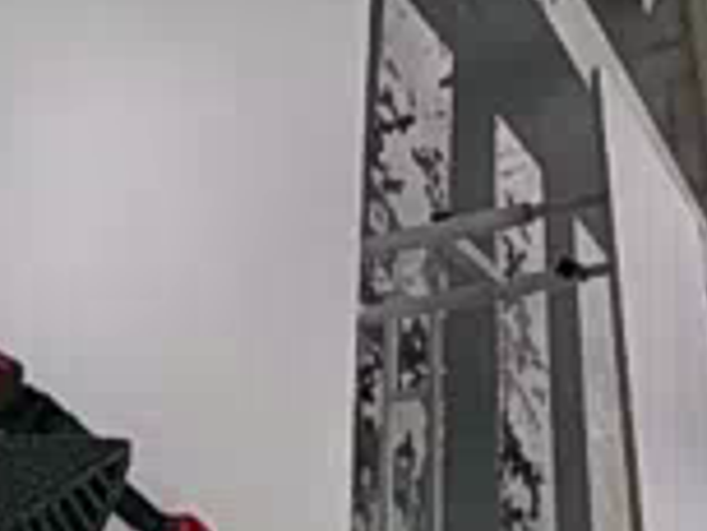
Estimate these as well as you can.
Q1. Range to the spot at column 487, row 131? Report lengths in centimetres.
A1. 310.8 cm

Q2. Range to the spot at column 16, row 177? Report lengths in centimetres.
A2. 44.2 cm

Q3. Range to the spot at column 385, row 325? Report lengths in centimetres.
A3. 221.0 cm

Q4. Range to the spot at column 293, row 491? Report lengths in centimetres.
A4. 57.1 cm

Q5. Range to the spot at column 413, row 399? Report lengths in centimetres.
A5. 233.5 cm

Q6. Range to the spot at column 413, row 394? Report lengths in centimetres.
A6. 233.9 cm

